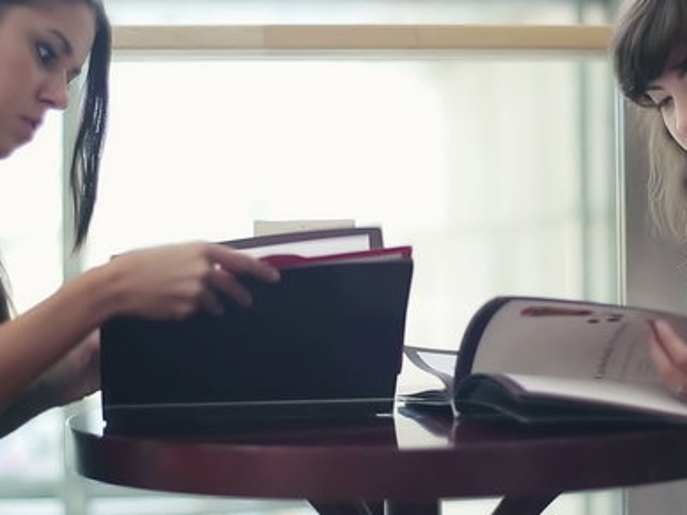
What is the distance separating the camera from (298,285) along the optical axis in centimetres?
99

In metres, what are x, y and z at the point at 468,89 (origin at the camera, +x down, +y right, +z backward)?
(-0.63, 0.47, -4.18)

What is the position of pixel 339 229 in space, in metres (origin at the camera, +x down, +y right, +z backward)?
(-0.03, 0.00, -1.08)

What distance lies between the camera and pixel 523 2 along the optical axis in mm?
4491

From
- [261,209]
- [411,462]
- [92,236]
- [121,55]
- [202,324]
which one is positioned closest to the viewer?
[411,462]

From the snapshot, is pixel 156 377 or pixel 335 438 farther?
pixel 156 377

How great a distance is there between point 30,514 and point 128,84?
4.27 feet

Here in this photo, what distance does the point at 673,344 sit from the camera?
3.04 feet

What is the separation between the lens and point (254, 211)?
3.81 metres

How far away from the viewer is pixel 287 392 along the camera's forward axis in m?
1.06

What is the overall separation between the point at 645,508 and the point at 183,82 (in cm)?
244

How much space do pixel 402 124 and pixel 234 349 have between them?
9.96ft

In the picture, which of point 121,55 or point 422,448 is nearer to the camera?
point 422,448

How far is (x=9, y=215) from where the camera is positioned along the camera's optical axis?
3.50 metres

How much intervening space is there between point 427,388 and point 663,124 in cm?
54

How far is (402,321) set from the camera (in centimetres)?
103

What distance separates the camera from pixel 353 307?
1012mm

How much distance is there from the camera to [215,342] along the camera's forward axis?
1031mm

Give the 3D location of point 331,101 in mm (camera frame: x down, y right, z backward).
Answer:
(-538, -40, -3843)

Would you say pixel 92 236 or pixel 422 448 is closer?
pixel 422 448

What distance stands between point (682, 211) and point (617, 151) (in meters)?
0.17

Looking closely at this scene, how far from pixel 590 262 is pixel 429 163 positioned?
0.68 m

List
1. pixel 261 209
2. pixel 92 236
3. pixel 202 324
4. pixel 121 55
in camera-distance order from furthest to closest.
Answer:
1. pixel 261 209
2. pixel 92 236
3. pixel 121 55
4. pixel 202 324
